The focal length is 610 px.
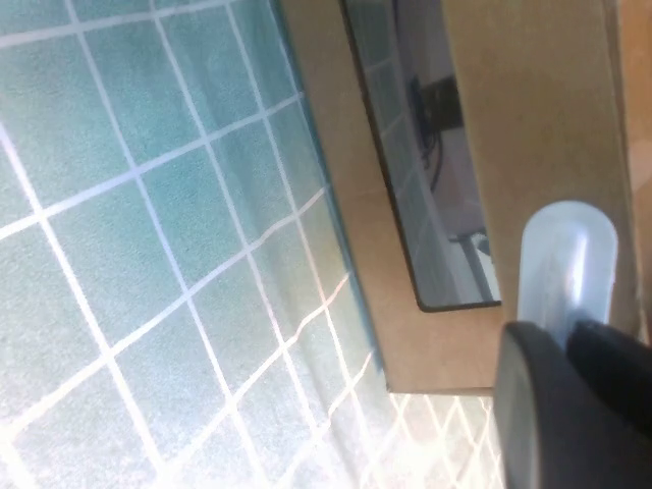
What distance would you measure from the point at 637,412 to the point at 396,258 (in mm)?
230

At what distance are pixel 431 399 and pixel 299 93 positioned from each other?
0.709 ft

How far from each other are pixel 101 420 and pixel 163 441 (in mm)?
27

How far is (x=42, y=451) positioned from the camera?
175 mm

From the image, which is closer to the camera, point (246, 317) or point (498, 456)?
point (246, 317)

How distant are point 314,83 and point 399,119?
1.78 inches

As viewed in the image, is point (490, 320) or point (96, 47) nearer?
point (96, 47)

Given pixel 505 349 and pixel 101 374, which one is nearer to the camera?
pixel 505 349

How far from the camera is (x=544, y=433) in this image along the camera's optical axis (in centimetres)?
7.0

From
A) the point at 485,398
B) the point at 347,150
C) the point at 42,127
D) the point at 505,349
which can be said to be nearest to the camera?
the point at 505,349

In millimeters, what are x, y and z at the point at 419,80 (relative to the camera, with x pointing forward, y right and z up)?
(280, 46, 77)

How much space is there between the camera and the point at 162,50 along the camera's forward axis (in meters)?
0.233

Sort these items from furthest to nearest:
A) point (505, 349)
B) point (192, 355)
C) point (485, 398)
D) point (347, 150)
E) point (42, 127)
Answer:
point (485, 398) > point (347, 150) > point (192, 355) > point (42, 127) > point (505, 349)

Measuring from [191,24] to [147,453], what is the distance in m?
0.164

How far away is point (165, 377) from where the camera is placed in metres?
0.216

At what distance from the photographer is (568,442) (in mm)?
68

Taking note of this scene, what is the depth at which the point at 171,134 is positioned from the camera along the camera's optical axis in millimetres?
232

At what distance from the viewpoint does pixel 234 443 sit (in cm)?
24.1

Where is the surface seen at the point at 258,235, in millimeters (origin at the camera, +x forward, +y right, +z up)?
(268, -26, 7)

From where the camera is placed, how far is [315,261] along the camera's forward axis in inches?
11.94

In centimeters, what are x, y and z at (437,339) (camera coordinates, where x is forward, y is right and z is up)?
(31.9, 6.2, -4.6)

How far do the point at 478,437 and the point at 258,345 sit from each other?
0.892 ft

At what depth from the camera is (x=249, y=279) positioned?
25.9 cm
